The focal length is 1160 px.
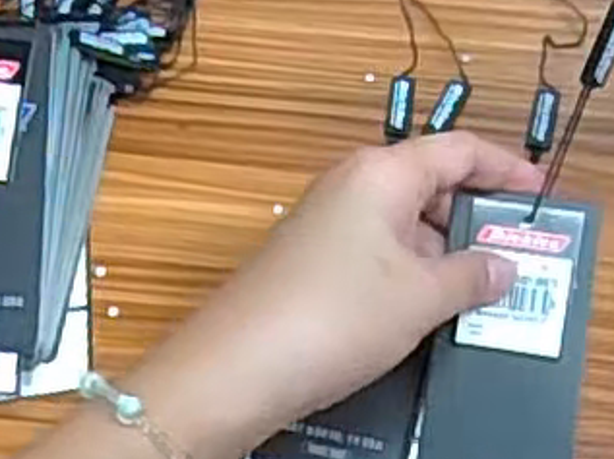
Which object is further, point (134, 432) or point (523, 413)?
point (523, 413)

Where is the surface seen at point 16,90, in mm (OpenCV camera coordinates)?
(-99, -47, 407)

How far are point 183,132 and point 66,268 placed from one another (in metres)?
0.076

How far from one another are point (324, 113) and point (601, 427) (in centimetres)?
16.9

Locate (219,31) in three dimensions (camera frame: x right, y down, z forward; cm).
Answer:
(-3.6, -8.3, 49.7)

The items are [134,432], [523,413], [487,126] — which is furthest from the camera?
[487,126]

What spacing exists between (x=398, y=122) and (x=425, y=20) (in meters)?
0.053

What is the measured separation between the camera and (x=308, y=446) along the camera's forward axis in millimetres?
388

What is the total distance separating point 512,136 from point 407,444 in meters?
0.136

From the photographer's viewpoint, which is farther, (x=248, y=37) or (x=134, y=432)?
(x=248, y=37)

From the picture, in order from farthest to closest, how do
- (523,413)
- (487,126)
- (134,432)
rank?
(487,126) → (523,413) → (134,432)

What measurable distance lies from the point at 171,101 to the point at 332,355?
0.631ft

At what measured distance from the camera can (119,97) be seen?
1.559 feet

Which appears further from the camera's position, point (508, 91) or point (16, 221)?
point (508, 91)

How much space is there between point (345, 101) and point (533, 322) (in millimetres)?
136

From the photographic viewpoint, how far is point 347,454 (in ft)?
1.267

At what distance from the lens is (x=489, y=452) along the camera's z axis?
37.4cm

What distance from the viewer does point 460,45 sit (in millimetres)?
476

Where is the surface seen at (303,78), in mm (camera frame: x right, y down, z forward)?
(-1, -62, 481)

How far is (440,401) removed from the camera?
38.1cm

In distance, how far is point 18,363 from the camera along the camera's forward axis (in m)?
0.394

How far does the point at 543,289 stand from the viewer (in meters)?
0.380

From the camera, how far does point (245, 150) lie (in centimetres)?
46.4
